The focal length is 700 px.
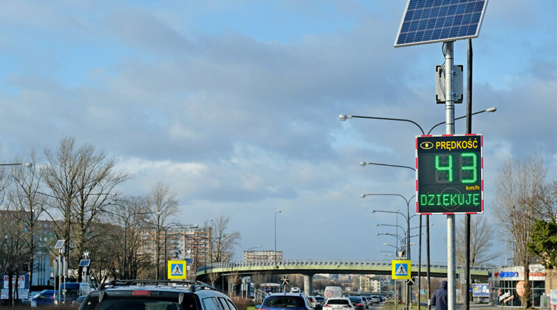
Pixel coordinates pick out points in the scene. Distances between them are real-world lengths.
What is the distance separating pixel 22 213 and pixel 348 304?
4004 centimetres

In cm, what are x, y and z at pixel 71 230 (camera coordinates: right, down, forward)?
(-1906, 698, 6450)

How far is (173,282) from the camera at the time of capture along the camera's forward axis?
9867 mm

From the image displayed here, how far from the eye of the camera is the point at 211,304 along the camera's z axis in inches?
366

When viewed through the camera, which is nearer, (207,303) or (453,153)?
(207,303)

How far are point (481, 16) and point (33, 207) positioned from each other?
2347 inches

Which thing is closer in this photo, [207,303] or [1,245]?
[207,303]

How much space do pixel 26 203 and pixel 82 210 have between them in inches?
307

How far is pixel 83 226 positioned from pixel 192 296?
2244 inches

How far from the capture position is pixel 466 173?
1327 centimetres

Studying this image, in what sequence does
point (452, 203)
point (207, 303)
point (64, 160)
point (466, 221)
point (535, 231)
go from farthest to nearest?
point (64, 160) → point (535, 231) → point (466, 221) → point (452, 203) → point (207, 303)

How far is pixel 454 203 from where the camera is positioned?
13234mm

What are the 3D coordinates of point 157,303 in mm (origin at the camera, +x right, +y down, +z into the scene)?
(-1476, 1801, 8516)

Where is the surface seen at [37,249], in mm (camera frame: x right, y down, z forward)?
(-24560, 9640, 71375)

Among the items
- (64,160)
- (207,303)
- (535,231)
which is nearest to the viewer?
(207,303)

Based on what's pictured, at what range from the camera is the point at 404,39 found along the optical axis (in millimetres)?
15008

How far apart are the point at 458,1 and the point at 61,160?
54486 mm

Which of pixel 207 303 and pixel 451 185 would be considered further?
pixel 451 185

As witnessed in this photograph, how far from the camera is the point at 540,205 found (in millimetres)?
61594

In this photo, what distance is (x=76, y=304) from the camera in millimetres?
31500

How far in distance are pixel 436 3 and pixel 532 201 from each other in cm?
5222

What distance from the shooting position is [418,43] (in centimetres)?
1457

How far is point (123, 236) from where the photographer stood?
79500 millimetres
